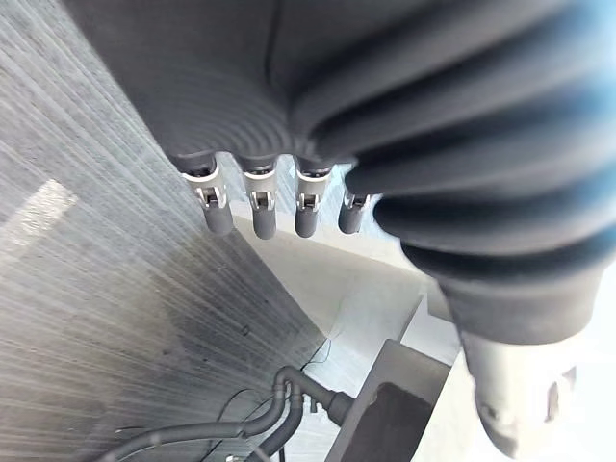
Query: Can you see whether the spot at column 130, row 302 or the spot at column 580, row 94 is farther from the camera?
Result: The spot at column 130, row 302.
Query: Depth of the spot at column 135, row 56 from the viewer? Roughly is fine.
Result: About 7 centimetres.
Query: What depth would a depth sensor at the camera report for the spot at column 442, row 95? Roughly is fine.
Result: About 5 centimetres.
